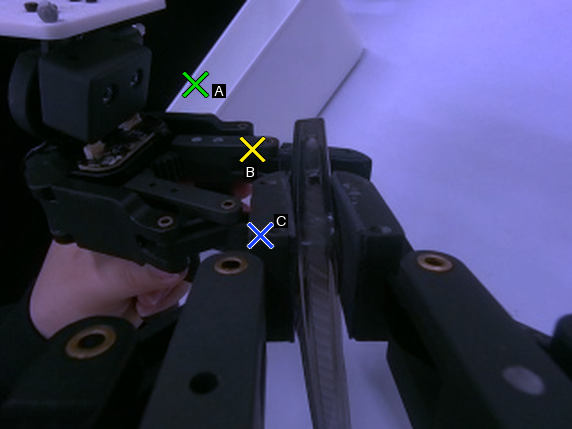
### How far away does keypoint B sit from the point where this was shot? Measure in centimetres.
Looking through the camera, keypoint B is about 18.0 cm away.

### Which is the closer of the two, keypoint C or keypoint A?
Keypoint C and keypoint A differ in depth, and the closer of them is keypoint C.

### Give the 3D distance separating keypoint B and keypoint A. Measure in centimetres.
The straight-line distance between keypoint B and keypoint A is 25.1 cm.

